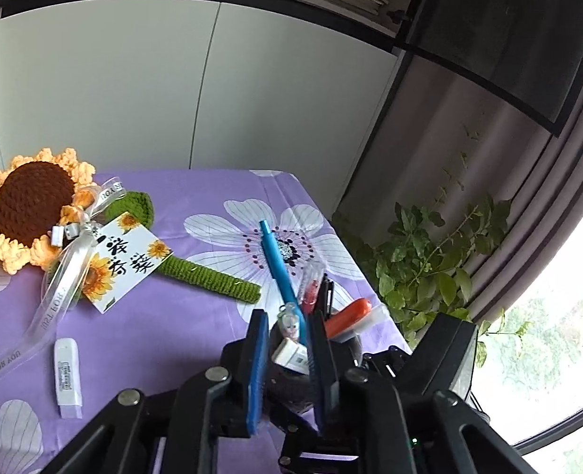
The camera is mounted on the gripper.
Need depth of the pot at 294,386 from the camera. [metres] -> about 0.186 m
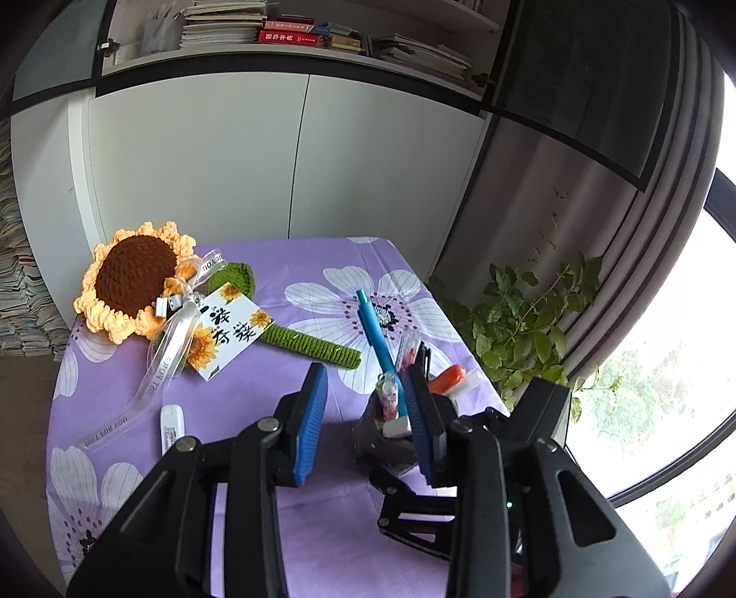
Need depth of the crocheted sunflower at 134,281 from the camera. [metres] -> about 0.254 m
